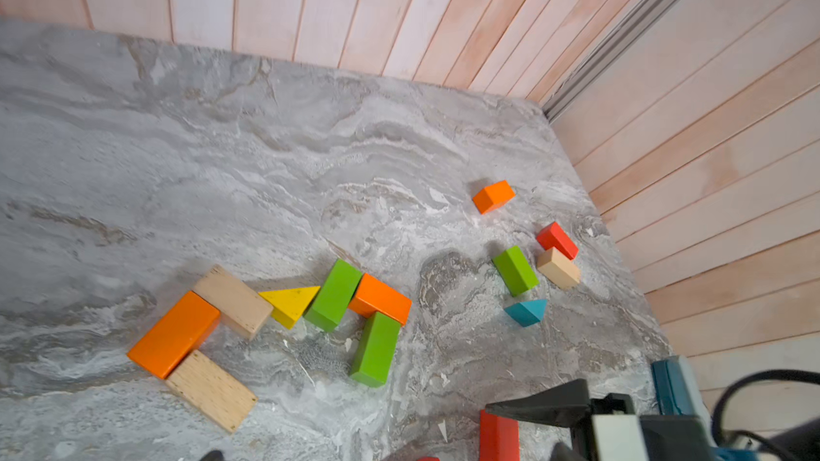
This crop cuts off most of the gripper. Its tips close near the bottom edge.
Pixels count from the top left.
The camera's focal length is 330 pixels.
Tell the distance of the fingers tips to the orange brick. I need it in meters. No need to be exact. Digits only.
0.23
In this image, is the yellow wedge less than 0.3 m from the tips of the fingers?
Yes.
